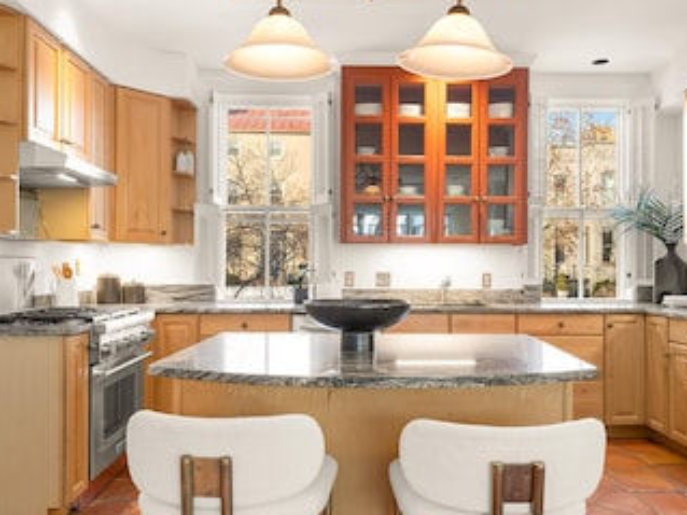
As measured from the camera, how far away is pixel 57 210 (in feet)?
13.8

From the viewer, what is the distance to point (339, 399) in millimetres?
2050

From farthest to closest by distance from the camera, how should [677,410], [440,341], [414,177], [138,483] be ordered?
1. [414,177]
2. [677,410]
3. [440,341]
4. [138,483]

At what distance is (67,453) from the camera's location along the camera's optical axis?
10.2ft

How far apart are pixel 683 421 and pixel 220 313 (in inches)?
122

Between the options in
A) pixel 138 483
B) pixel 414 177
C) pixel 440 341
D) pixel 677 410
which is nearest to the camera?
pixel 138 483

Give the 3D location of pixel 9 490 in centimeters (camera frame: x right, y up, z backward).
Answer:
(-154, -108, -305)

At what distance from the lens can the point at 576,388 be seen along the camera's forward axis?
172 inches

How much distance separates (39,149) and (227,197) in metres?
2.13

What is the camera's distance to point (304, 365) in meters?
1.94

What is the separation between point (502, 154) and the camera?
4772 millimetres

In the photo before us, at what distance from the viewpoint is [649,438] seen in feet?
14.7

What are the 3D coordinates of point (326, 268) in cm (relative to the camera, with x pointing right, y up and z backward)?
(-13, -9, -513)

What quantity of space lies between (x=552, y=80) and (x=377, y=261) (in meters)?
2.06

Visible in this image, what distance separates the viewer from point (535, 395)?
200 cm

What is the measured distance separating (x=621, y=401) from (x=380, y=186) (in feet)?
7.52

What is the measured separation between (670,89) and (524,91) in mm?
1164

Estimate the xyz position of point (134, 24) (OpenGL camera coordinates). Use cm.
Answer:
(-137, 153, -436)

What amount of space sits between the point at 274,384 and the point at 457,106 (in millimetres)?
3493

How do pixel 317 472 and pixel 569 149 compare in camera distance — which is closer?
pixel 317 472

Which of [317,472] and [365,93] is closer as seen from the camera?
[317,472]

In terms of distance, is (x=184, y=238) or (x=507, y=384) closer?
(x=507, y=384)

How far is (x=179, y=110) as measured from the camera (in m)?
5.07
